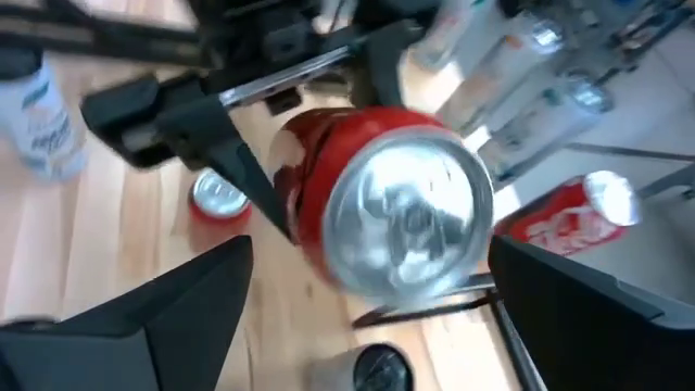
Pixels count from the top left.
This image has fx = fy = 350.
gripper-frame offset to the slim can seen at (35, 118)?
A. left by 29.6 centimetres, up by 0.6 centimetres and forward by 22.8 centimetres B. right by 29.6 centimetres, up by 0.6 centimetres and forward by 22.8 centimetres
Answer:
A. left by 29.6 centimetres, up by 0.6 centimetres and forward by 22.8 centimetres
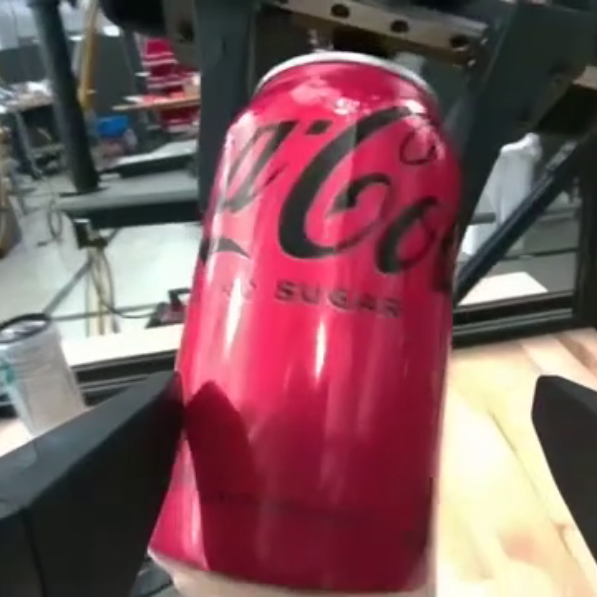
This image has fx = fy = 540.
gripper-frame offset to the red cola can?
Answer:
Left by 1.0 centimetres, up by 1.2 centimetres and back by 0.6 centimetres
